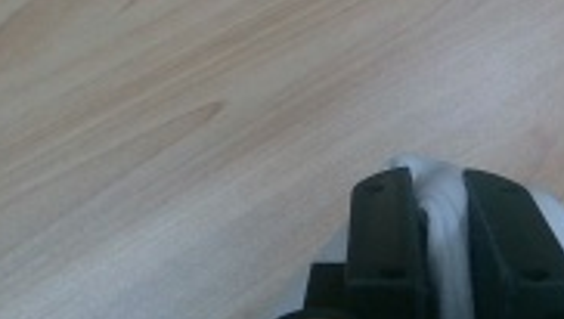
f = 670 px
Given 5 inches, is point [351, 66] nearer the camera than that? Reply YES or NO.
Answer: NO
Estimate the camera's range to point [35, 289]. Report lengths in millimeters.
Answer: Estimated at 184 millimeters.
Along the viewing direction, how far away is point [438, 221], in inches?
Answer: Roughly 3.8 inches from the viewpoint.
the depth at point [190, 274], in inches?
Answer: 7.2 inches, roughly.
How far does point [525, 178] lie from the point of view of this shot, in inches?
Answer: About 7.2 inches from the camera.
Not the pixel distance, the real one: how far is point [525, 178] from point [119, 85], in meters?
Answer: Straight line: 0.122 meters.
